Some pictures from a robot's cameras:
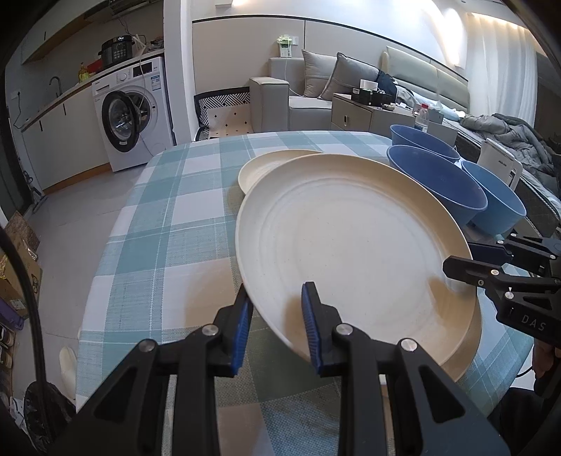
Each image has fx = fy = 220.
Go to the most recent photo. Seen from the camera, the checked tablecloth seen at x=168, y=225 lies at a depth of 26.4 cm.
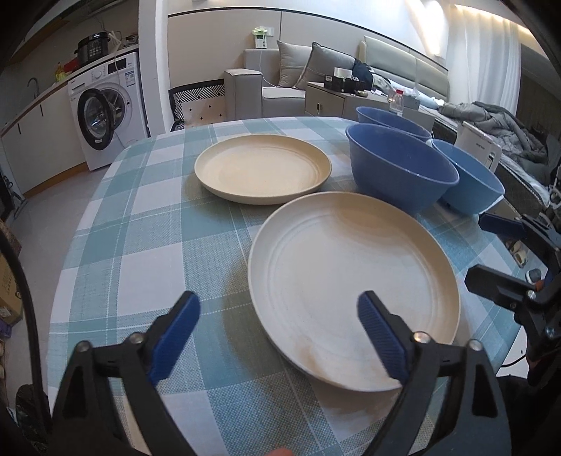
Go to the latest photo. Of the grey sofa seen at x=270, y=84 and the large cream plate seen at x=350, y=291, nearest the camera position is the large cream plate.
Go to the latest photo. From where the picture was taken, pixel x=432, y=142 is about 27.5 cm away.
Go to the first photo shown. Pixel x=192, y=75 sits 140.4 cm from the camera.
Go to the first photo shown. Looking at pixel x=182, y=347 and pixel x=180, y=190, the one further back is pixel x=180, y=190.
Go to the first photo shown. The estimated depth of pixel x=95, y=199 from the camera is 113.1 cm.
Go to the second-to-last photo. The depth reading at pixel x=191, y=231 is 25.6 cm.
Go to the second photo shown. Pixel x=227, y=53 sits 138.9 cm from the camera.
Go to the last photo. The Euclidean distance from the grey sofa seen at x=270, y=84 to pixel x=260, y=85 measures 64.8 cm.
